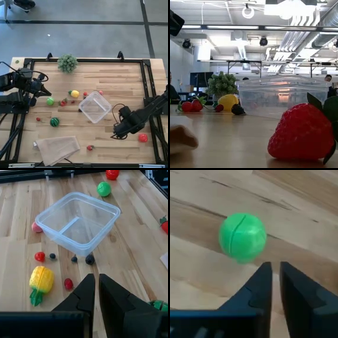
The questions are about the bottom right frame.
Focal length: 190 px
the green ball @ (243, 237) physical width = 4.8 centimeters
the green ball @ (243, 237) depth (from camera) = 17.9 centimeters
